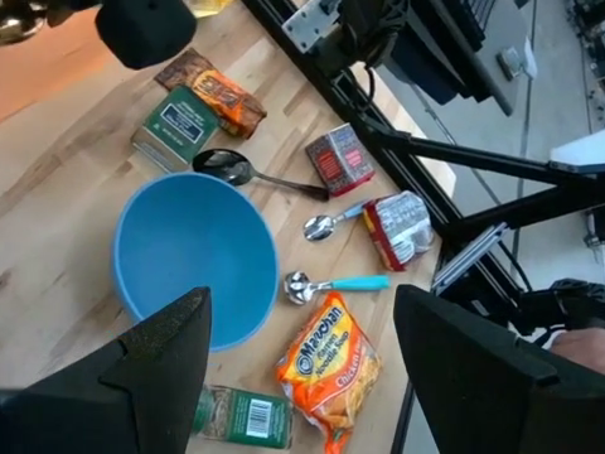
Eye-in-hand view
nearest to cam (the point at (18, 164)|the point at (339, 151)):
the point at (18, 164)
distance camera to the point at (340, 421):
0.407 m
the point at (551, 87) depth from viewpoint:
5.284 m
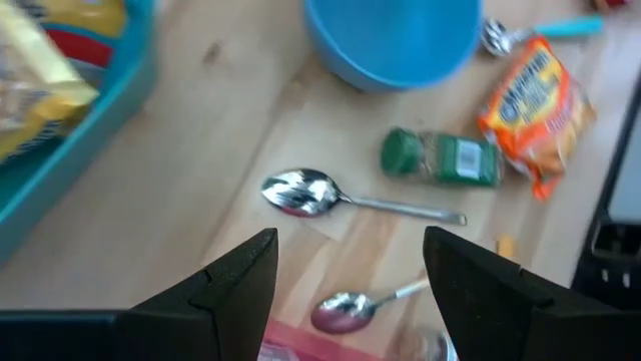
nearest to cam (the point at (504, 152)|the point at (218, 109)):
the point at (218, 109)
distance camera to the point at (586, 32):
0.385 m
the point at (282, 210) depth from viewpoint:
0.271 m
